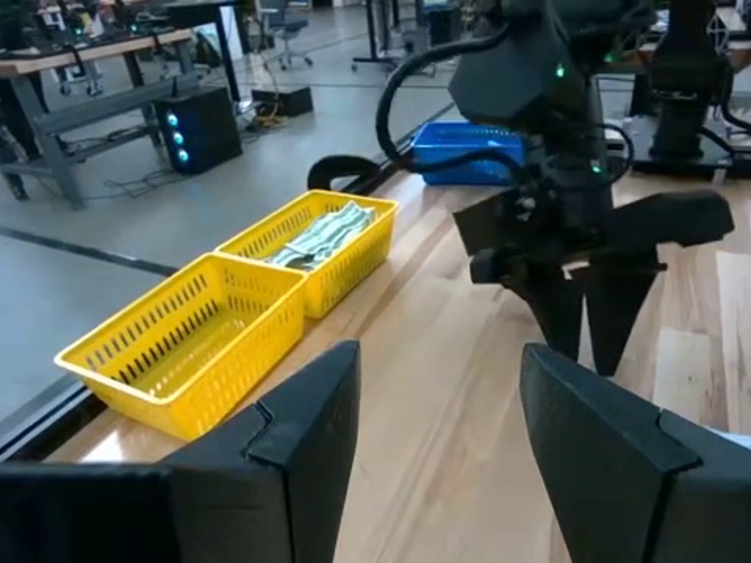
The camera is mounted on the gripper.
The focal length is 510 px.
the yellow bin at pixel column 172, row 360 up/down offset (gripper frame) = 5.6 inches down
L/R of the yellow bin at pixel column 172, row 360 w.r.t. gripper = left
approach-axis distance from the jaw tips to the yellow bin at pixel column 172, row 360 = 10.7 inches
